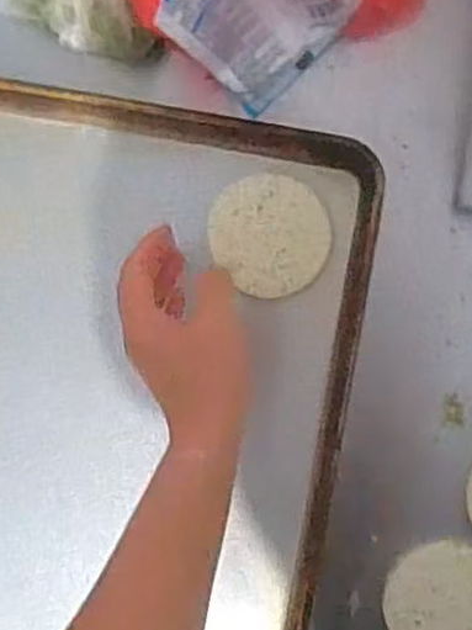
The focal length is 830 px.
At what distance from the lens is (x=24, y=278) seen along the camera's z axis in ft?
2.402

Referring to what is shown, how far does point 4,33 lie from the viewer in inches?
29.18

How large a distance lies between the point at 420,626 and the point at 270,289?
28.8 centimetres

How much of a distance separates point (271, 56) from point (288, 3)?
50mm

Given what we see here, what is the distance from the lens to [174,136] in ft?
2.147

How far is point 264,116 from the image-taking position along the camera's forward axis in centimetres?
66.3

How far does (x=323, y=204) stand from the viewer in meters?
0.640

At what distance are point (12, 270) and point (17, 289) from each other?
0.65 inches

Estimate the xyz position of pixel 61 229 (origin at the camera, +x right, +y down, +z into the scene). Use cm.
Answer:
(-14.8, -7.3, 72.4)

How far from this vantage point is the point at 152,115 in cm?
64.1

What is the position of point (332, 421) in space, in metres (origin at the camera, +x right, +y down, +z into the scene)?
(0.076, 0.083, 0.642)

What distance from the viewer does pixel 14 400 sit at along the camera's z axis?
2.478 feet

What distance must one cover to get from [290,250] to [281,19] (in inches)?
6.74

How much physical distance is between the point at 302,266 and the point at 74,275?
0.211 metres

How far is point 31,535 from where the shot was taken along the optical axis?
78.3cm

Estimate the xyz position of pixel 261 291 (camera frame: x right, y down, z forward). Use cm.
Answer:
(2.2, -1.9, 64.9)

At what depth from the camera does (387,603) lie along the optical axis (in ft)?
2.102

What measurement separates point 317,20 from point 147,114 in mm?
146
